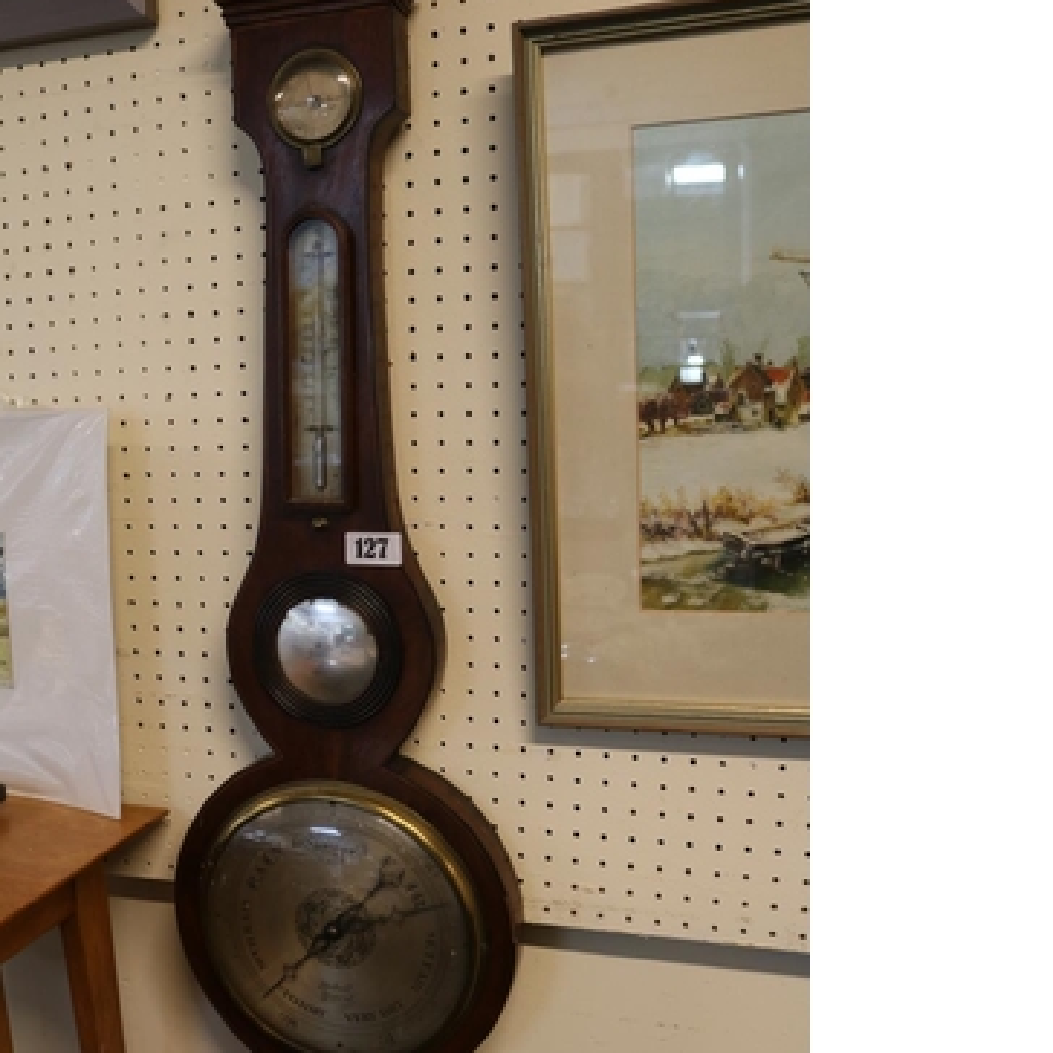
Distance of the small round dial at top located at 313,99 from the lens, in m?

1.27 metres

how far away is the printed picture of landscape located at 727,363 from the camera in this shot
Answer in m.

1.22 metres

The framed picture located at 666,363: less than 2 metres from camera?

yes

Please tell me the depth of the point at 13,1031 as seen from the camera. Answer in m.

1.54 metres

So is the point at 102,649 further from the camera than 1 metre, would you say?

yes

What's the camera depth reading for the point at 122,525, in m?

1.43 metres

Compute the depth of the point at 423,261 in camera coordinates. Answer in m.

1.30 metres

